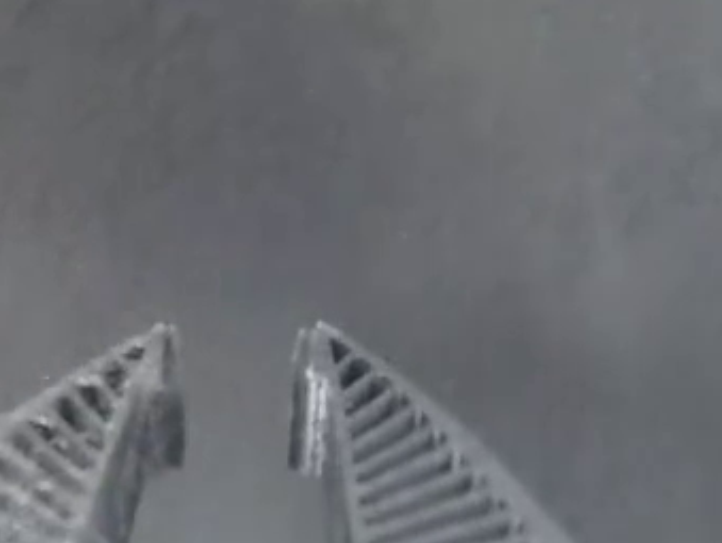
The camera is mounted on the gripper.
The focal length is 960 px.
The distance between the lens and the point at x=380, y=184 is 20.6 cm.
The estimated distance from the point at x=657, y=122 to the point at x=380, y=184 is 6.1 cm.
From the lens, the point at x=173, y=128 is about 20.5 cm away.
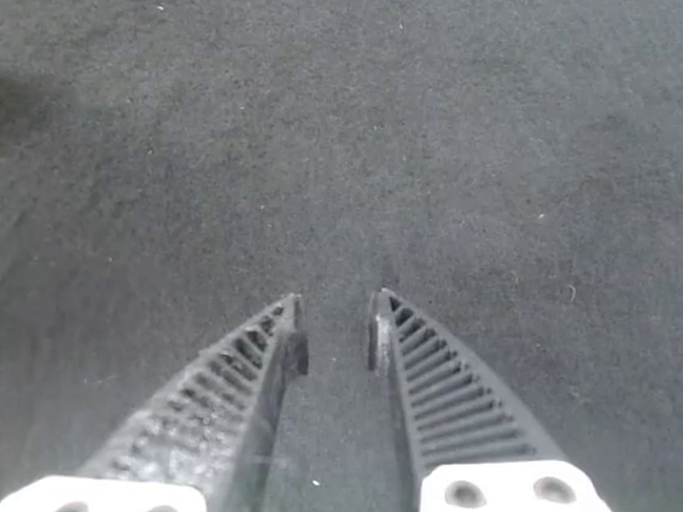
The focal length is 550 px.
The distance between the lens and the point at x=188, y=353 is 17.0 cm.
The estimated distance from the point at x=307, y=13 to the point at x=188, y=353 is 13.2 cm.
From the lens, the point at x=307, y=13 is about 20.8 cm away.
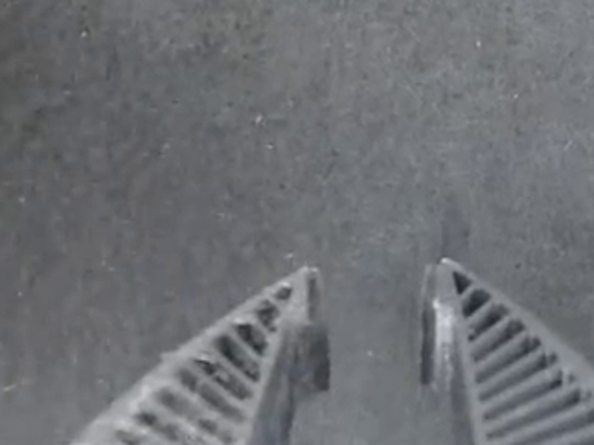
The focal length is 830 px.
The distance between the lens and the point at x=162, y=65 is 18.9 cm.
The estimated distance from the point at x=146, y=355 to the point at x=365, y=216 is 5.2 cm.
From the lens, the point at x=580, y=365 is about 10.3 cm away.
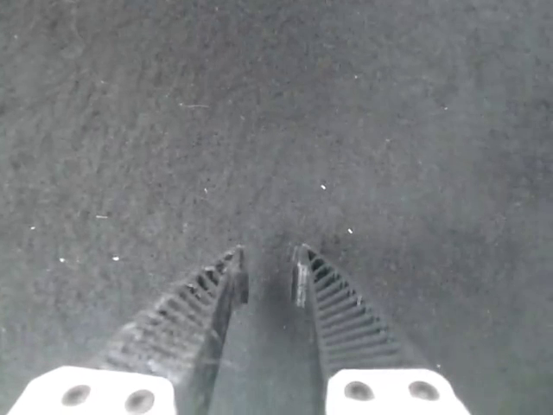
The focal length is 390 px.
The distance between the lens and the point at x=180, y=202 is 13.9 cm.
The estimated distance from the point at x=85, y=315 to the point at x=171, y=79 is 8.8 cm.
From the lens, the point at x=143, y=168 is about 14.0 cm away.
